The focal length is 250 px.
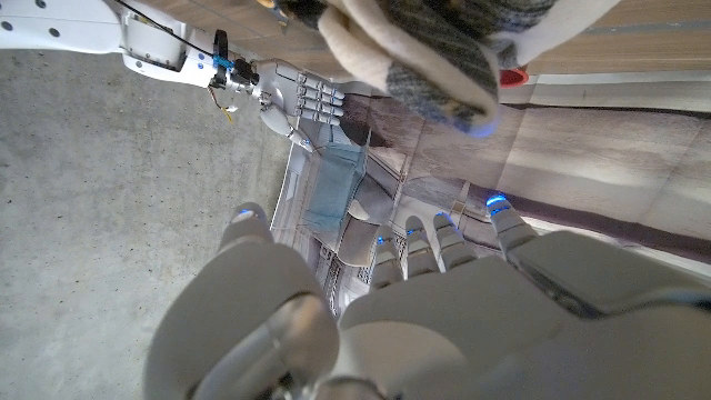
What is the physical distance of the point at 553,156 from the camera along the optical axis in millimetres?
465

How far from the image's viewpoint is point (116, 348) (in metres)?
0.847

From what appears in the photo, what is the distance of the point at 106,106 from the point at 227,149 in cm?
32.6

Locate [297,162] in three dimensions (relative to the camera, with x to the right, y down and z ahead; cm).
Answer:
(-24.4, -18.7, 100.6)

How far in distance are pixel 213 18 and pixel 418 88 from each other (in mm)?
783

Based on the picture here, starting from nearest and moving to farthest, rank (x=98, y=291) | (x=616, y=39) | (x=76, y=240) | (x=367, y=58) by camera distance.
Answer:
(x=367, y=58) → (x=616, y=39) → (x=76, y=240) → (x=98, y=291)

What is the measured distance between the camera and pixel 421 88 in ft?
0.327

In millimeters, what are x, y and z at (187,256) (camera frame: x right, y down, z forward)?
(-639, 151, 926)

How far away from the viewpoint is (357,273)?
32.17 inches

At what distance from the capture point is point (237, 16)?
589mm

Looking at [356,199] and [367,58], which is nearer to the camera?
[367,58]

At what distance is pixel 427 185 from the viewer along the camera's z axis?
647mm

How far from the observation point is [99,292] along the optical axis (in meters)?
0.760

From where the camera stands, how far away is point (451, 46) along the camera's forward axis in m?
0.128

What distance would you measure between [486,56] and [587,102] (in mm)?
464

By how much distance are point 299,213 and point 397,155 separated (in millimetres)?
557

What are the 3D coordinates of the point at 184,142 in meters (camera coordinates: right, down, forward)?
(-0.564, -0.210, 0.807)

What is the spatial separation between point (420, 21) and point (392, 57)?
0.110ft

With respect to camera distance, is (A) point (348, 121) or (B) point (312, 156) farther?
(B) point (312, 156)

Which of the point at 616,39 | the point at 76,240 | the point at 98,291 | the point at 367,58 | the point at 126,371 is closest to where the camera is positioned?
the point at 367,58

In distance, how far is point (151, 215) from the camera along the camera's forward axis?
0.800 meters

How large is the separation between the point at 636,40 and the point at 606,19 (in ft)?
0.225

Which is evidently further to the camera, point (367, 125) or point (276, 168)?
point (276, 168)
